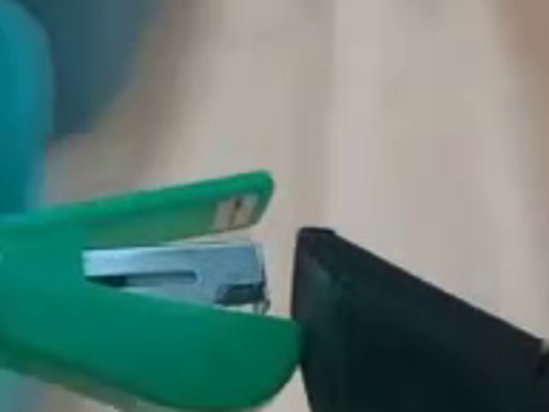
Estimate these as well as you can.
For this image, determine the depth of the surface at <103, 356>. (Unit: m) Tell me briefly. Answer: The estimated depth of the surface at <103, 356> from the camera is 0.100 m.
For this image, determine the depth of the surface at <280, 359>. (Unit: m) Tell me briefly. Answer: The estimated depth of the surface at <280, 359> from the camera is 0.103 m.
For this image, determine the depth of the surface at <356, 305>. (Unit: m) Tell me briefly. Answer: The estimated depth of the surface at <356, 305> from the camera is 0.094 m.
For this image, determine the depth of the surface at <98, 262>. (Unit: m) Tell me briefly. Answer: The estimated depth of the surface at <98, 262> from the camera is 0.105 m.
